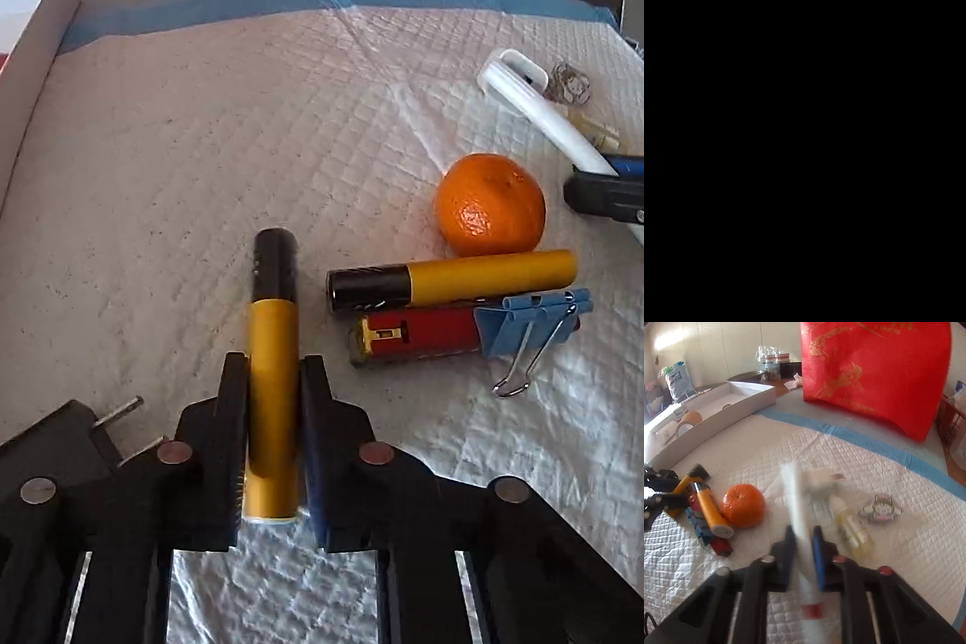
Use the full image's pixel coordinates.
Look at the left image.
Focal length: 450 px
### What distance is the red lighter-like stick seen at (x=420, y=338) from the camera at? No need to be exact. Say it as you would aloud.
One hundred seventeen millimetres

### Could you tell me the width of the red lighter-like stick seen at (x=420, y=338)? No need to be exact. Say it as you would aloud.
Fifteen millimetres

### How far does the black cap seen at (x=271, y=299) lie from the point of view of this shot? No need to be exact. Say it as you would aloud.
One hundred twenty millimetres

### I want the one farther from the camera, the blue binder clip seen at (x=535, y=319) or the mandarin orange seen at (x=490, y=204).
The mandarin orange

